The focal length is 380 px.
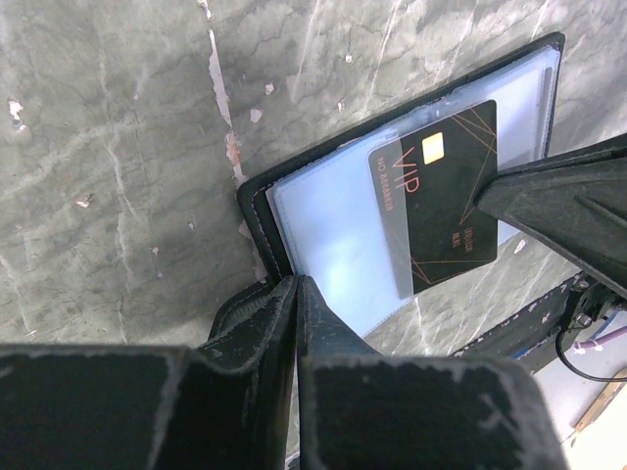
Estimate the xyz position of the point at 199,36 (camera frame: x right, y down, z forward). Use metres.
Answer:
(-0.029, -0.052, 0.098)

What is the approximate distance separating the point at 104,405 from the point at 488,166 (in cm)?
16.8

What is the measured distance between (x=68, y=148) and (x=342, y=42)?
0.275 feet

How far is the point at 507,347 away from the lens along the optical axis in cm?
31.8

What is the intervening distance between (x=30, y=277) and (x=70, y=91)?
5.2 cm

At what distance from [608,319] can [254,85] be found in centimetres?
50.0

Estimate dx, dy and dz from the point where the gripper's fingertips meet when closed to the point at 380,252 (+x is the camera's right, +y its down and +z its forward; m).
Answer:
(0.028, -0.013, 0.015)

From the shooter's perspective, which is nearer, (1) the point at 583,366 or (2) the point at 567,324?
(2) the point at 567,324

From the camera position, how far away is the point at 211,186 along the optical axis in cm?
12.0

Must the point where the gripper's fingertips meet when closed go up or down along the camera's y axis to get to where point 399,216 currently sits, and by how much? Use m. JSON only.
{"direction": "up", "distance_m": 0.027}

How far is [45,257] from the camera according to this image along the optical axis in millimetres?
104

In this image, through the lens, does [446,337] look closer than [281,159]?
No

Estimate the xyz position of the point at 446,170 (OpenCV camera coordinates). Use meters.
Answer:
(0.054, -0.027, 0.156)

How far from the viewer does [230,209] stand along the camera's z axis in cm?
12.7

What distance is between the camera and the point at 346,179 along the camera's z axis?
137mm

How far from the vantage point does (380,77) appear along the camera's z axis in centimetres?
13.2

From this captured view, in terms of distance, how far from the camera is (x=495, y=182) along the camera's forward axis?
164 mm

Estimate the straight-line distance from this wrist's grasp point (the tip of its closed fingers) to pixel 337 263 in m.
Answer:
0.013

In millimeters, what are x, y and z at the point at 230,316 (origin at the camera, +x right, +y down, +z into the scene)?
(-30, 29, 143)

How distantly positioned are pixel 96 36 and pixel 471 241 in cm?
16.5

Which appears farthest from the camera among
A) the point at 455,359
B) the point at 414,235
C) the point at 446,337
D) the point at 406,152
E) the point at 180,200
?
the point at 446,337

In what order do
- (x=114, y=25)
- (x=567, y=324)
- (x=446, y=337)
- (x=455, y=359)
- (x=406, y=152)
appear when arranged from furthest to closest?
(x=567, y=324) → (x=446, y=337) → (x=406, y=152) → (x=114, y=25) → (x=455, y=359)

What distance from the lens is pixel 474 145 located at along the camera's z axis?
6.13 inches

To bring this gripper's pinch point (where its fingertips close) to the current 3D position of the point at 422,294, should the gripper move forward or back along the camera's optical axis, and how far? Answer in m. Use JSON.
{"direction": "forward", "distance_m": 0.063}

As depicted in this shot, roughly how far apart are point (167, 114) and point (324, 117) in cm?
5.1

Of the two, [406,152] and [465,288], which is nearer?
[406,152]

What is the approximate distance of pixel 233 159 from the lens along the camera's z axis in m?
0.119
